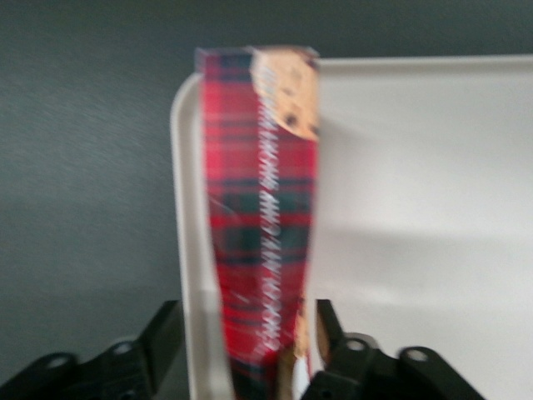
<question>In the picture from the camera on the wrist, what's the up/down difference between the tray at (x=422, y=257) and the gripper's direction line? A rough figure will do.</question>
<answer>1 centimetre up</answer>
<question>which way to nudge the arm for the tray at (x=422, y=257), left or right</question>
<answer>right</answer>
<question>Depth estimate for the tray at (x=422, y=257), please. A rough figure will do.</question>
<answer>~21 centimetres</answer>
